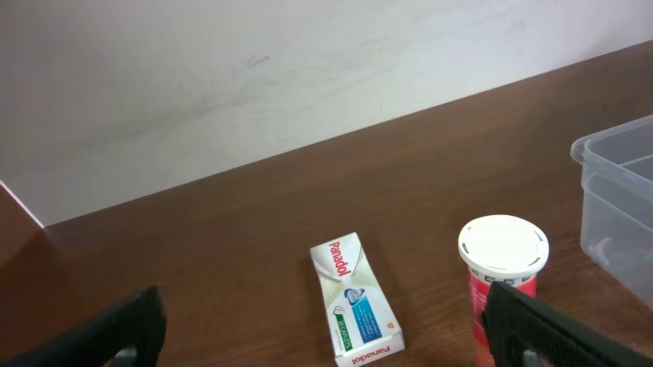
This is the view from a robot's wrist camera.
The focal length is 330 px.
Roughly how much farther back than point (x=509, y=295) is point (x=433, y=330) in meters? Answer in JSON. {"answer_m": 0.175}
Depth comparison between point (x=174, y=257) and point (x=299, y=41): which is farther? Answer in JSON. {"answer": "point (x=299, y=41)"}
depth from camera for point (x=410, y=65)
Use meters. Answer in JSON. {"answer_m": 0.581}
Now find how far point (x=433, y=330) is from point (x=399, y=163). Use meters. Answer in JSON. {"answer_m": 0.268}
